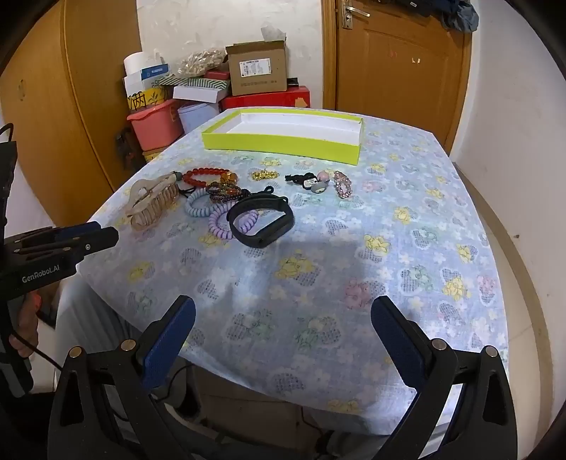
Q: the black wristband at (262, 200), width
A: Approx. 6.4 centimeters.
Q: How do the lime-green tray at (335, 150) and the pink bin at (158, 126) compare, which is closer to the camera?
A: The lime-green tray.
